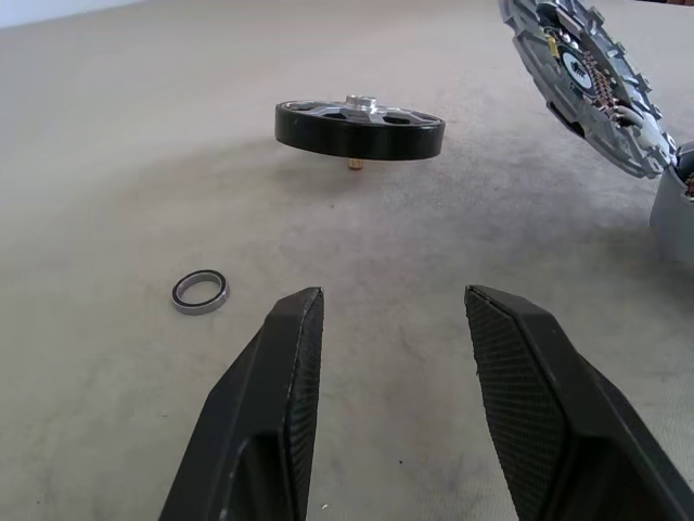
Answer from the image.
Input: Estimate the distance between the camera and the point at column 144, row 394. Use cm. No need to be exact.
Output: 12 centimeters
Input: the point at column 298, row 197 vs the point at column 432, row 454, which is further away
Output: the point at column 298, row 197
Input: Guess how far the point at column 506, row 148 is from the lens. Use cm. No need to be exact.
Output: 23 centimeters
